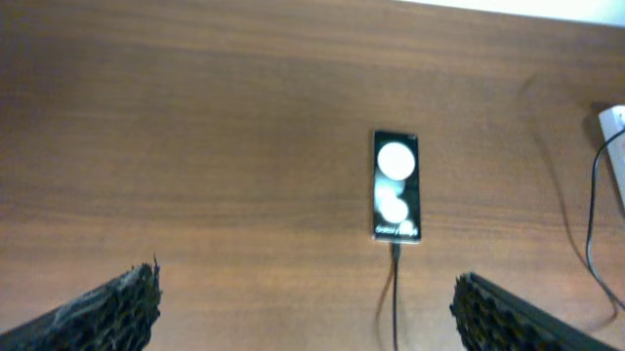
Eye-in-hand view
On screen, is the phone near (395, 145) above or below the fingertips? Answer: above
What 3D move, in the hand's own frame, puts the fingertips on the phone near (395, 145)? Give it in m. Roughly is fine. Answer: 0.13 meters to the right, 0.10 meters down, 0.38 meters forward
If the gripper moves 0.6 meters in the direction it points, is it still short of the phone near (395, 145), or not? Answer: no
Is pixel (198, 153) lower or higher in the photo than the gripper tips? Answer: higher
